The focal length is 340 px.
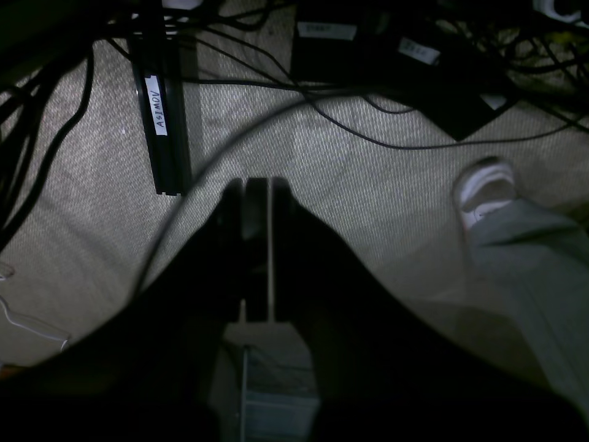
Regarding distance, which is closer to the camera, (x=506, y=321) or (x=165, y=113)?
(x=165, y=113)

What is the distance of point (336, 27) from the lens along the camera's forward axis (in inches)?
18.71

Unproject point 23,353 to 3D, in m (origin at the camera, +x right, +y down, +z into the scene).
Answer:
(-1.000, 0.488, 1.203)

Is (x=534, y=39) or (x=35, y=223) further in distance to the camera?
(x=35, y=223)

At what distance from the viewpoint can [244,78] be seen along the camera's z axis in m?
0.549

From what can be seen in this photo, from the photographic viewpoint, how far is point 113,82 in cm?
55.9

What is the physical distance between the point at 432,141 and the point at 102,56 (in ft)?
1.909

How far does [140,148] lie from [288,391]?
1.176 m

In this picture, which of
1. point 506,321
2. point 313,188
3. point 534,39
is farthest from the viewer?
point 506,321

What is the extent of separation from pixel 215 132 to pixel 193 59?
130mm

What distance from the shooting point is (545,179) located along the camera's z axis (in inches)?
26.67

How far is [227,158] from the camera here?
25.78 inches

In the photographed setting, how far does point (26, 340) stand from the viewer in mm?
1140

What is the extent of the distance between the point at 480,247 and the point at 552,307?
0.152m

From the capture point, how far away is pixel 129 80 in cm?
55.7

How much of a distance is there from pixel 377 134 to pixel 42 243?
33.05 inches

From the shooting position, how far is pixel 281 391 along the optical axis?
55.04 inches

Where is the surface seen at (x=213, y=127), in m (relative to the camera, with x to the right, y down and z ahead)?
(-0.148, -0.170, 0.609)

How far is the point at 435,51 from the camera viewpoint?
1.636 ft

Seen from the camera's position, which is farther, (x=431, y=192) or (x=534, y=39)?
(x=431, y=192)

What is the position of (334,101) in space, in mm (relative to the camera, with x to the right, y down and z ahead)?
(67, -204, 577)

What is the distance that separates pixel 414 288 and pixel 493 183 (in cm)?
38.0

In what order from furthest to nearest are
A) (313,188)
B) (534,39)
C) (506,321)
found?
1. (506,321)
2. (313,188)
3. (534,39)
